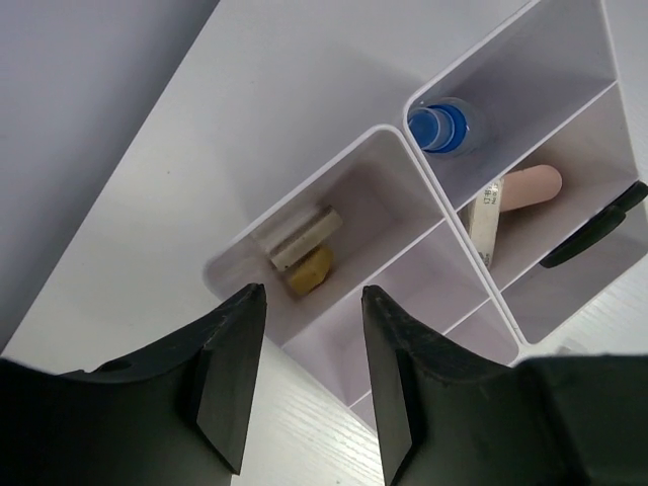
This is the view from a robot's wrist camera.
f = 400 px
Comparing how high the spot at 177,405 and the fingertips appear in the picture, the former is lower.
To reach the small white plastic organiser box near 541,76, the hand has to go right.
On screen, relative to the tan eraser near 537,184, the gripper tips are lower.
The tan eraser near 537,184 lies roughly 0.16 metres from the fingertips.
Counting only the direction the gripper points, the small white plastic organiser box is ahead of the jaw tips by 0.11 metres.
